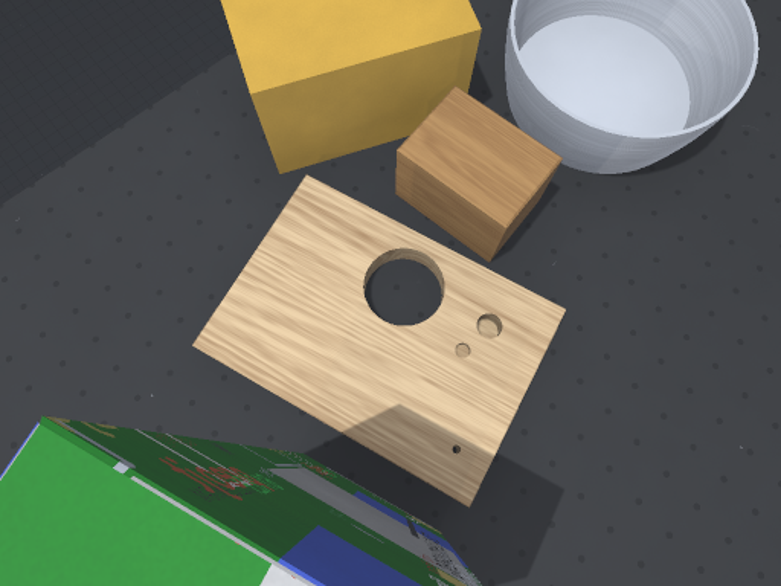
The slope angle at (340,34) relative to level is 0°.
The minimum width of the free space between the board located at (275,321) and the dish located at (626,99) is 83 millimeters.
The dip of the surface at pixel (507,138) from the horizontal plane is 0°.
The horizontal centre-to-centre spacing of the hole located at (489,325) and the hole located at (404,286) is 50 millimeters.
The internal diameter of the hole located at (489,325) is 14 millimeters.
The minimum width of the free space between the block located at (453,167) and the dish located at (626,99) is 20 millimeters.
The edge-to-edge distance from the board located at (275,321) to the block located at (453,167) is 10 millimeters.
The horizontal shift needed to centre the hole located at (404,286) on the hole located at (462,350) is 46 millimeters.
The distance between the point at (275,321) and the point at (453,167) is 122 millimeters.
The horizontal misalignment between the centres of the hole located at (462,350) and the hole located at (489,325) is 20 millimeters.
